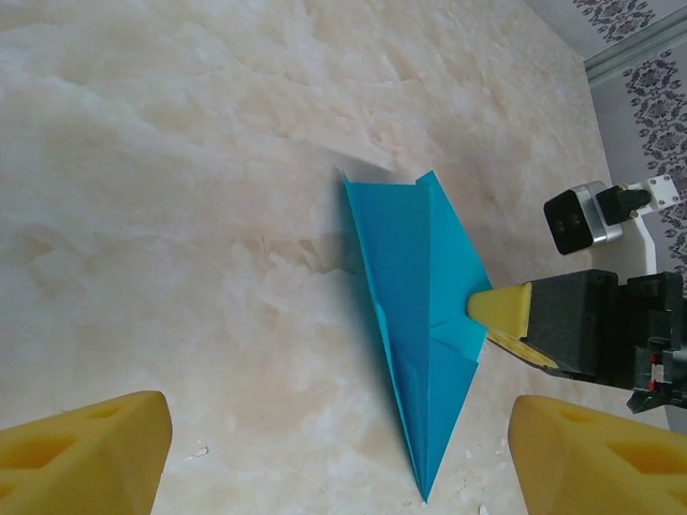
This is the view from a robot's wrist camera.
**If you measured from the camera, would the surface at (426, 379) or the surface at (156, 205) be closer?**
surface at (156, 205)

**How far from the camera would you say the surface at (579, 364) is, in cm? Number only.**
22.5

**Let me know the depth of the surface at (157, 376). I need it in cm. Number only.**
18.1

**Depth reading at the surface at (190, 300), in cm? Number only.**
19.8

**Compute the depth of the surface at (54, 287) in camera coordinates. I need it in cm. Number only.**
16.5

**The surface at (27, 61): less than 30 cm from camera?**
yes

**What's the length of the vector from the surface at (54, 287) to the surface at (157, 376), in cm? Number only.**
5.5

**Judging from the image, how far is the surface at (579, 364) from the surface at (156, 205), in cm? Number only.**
23.2

